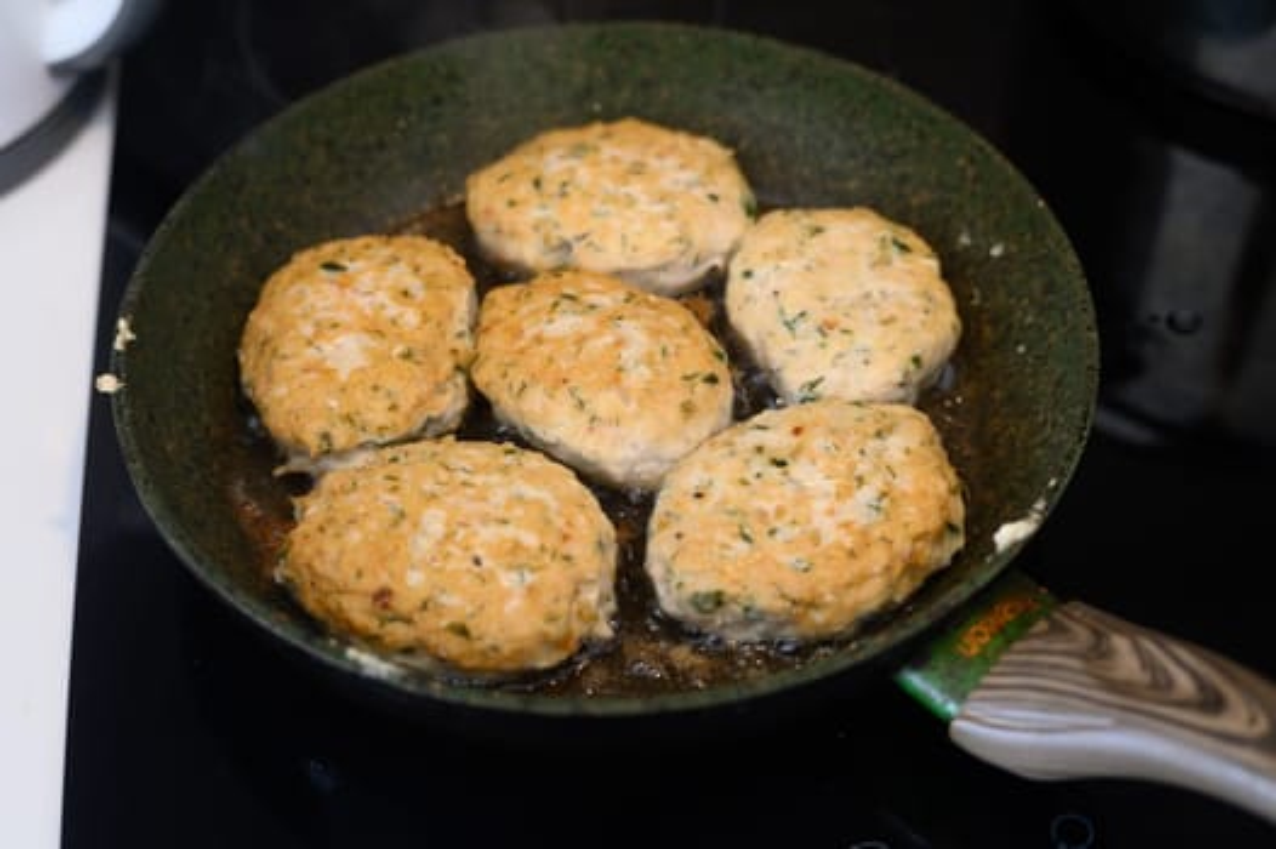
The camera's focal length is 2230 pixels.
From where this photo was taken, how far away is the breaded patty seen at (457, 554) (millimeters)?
604
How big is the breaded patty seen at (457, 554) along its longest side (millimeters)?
89
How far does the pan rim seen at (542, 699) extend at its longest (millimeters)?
244
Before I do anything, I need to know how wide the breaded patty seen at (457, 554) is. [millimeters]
60
